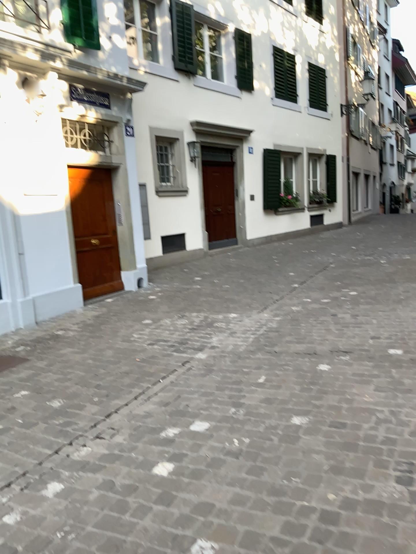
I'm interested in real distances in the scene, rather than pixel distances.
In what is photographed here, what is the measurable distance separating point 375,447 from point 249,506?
2.37 ft

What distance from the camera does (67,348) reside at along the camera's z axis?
4.27 m

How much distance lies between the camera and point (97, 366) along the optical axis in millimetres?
3803

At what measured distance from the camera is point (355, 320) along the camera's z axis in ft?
14.7

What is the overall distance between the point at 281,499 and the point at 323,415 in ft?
2.56

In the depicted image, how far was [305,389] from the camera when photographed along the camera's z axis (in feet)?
9.86

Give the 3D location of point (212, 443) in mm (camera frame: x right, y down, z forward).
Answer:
(28, 919, 2459)

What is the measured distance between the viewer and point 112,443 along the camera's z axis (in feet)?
8.39

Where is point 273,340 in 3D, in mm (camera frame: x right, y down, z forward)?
(590, 616, 4137)

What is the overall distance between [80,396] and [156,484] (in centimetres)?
128

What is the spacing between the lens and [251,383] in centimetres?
321

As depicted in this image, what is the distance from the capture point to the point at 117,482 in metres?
2.18

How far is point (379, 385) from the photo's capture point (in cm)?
294

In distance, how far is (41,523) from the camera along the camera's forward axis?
1.95 meters

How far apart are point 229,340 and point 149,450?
6.21ft

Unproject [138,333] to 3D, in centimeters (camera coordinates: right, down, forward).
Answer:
(-68, 62, 461)

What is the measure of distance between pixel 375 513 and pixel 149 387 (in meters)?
1.84
